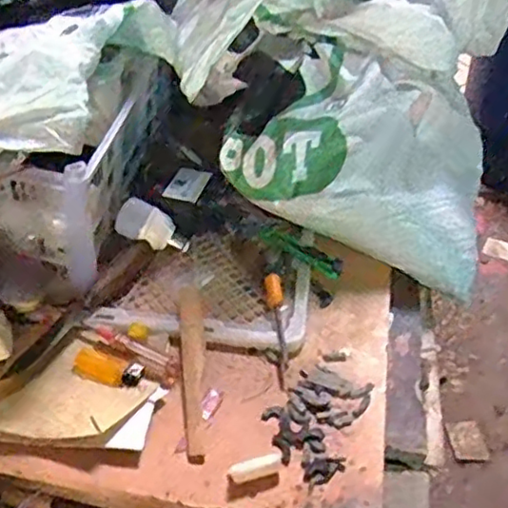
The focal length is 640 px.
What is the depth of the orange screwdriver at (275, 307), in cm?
73.8
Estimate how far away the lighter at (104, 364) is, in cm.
70.6
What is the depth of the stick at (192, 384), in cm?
70.7
